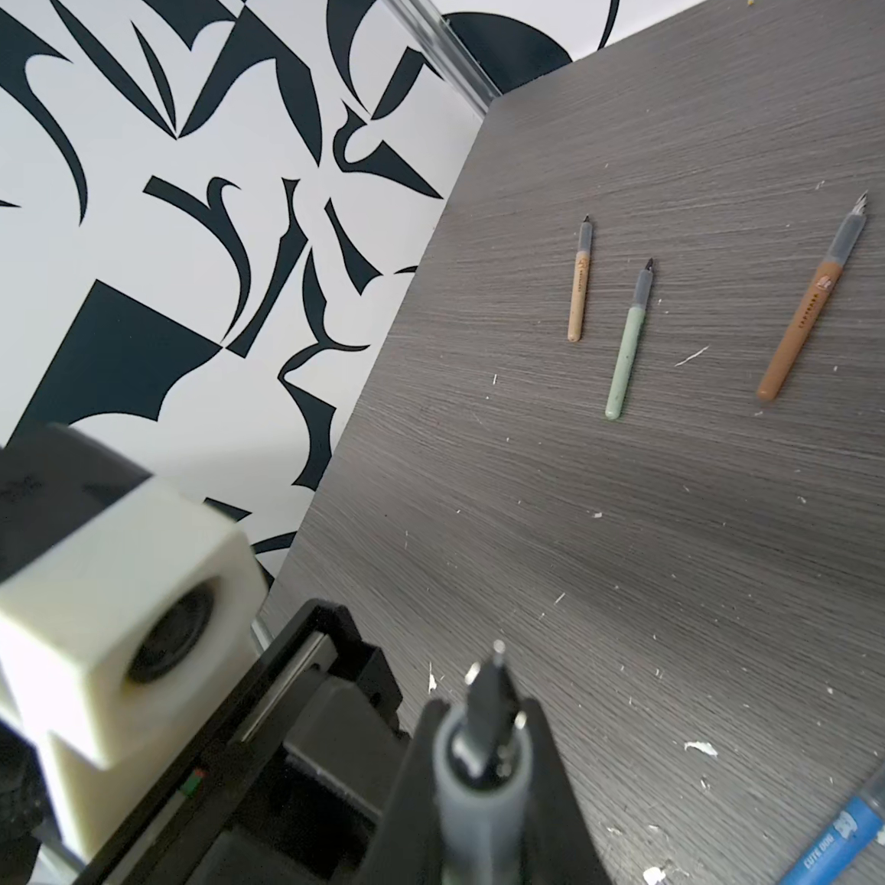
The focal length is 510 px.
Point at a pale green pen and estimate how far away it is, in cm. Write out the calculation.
Location: (643, 284)
Edges: (610, 419), (650, 259)
Size in pixels = sqrt((650 - 610)**2 + (419 - 259)**2) = 165 px
True size ~ 12.3 cm
Distance from the camera = focal length * true size / size in pixels = 510 * 12.3 / 165 = 38.0 cm
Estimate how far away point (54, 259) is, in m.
0.52
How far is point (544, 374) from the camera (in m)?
0.44
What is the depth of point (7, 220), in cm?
49.0
